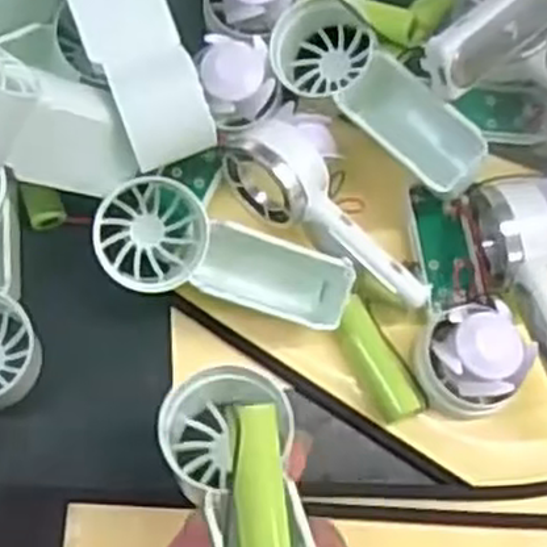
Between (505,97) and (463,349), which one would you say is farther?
(505,97)

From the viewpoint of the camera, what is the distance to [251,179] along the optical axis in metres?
0.364

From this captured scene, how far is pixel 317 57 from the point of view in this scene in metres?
0.382

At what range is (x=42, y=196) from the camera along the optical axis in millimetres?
359

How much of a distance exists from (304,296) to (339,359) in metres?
0.028

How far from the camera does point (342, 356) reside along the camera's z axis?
35.6 centimetres

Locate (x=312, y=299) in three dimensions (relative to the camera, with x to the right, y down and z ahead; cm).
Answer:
(1.5, 1.0, 36.4)

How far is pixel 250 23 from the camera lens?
368 millimetres

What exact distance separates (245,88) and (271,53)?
2.0 centimetres

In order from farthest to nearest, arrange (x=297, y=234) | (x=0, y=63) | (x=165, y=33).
(x=297, y=234)
(x=165, y=33)
(x=0, y=63)

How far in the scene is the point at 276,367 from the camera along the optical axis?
358 mm

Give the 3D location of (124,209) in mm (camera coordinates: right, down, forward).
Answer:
(-56, -24, 346)

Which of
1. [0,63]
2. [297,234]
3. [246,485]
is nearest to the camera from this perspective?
[246,485]

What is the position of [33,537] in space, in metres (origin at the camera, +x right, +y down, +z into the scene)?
(-0.087, 0.095, 0.336)

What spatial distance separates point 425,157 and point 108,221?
0.421ft

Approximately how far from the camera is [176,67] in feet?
1.098

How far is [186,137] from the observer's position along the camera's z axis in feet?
1.116

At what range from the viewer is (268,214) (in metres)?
0.368

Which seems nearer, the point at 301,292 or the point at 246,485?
the point at 246,485

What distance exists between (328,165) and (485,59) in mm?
70

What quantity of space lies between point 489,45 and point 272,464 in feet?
0.549

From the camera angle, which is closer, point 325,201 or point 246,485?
point 246,485

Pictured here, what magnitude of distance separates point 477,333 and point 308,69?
13.0 centimetres
